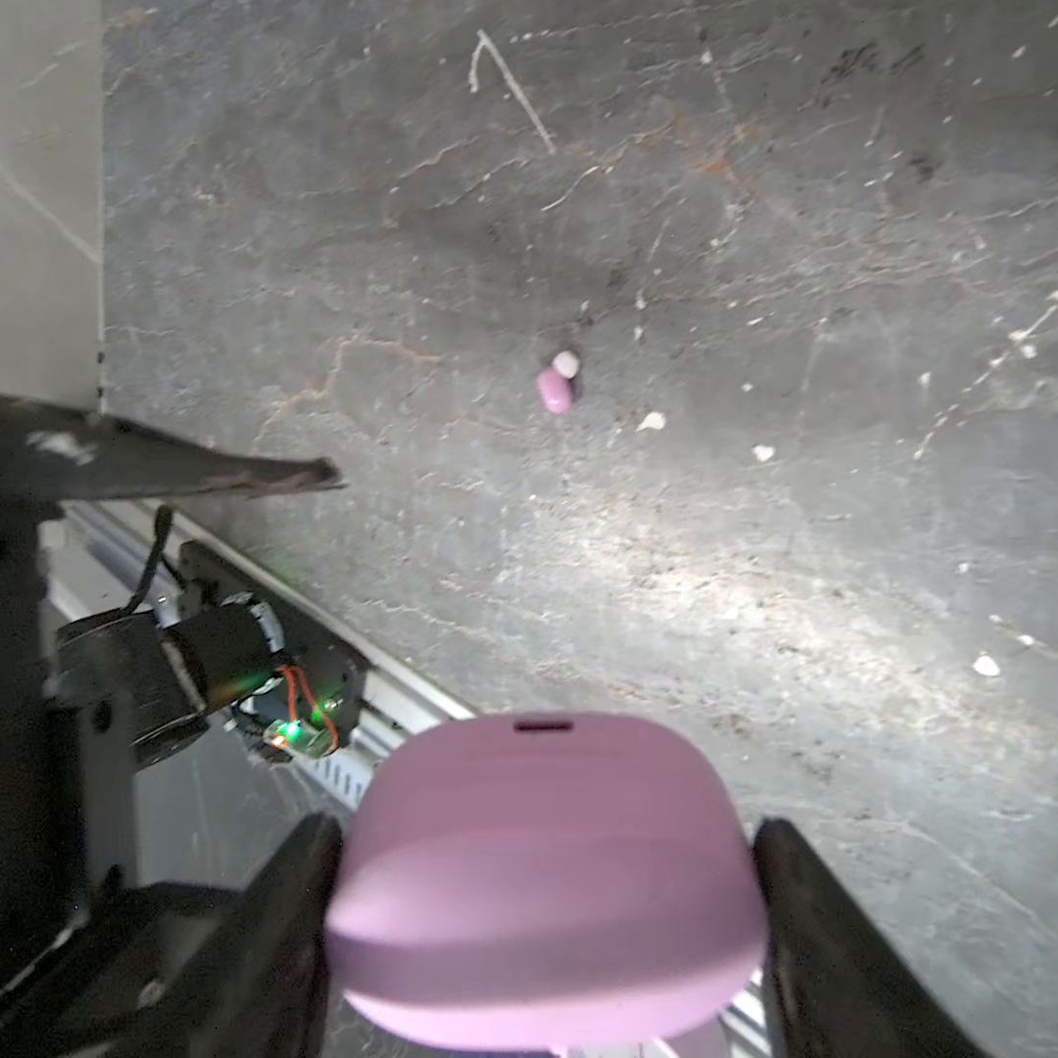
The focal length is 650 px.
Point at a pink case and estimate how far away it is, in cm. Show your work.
Pixel: (544, 914)
Opposite edges: (335, 892), (754, 869)
Apparent span = √((754 - 335)² + (892 - 869)²) = 420 px
Real span ≈ 5.2 cm
Depth = focal length · real span / apparent span = 650 · 5.2 / 420 = 8.0 cm
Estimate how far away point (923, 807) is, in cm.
27.2
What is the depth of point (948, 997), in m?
0.280
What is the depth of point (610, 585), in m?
0.332
